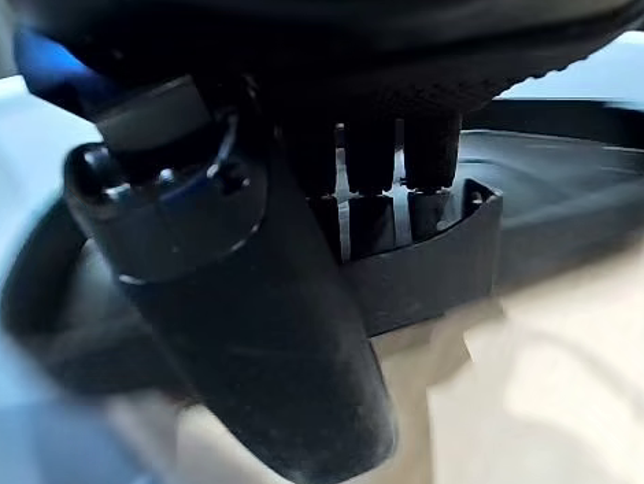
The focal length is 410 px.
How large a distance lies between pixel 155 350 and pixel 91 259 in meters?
0.089

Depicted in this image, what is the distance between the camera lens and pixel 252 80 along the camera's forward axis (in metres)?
0.060

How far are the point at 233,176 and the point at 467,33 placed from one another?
36 mm

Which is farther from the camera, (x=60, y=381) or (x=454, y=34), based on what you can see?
(x=60, y=381)

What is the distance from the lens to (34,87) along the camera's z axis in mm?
56

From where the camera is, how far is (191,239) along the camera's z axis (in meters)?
0.057

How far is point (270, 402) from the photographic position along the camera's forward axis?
7.5 centimetres

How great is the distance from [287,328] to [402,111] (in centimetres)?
4.4

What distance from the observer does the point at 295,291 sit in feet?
0.213

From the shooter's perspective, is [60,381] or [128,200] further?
[60,381]

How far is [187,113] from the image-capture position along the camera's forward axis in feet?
0.178

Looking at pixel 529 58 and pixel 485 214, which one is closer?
pixel 529 58

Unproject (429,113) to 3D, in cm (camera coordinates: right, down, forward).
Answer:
(2.1, -2.5, 7.8)

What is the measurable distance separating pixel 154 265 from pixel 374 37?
43 mm

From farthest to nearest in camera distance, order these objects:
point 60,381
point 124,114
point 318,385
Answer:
point 60,381 → point 318,385 → point 124,114

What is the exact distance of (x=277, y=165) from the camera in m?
0.060

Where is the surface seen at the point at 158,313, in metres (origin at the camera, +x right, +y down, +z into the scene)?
(-0.025, 0.011, 0.064)

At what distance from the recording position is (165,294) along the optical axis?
6.2 cm

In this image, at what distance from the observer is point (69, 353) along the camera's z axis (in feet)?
0.487

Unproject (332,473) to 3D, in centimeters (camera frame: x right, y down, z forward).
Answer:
(0.2, 4.7, 8.7)

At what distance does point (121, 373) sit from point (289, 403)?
0.088m

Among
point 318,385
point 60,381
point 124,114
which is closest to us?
point 124,114

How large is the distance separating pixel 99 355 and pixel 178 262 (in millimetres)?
99
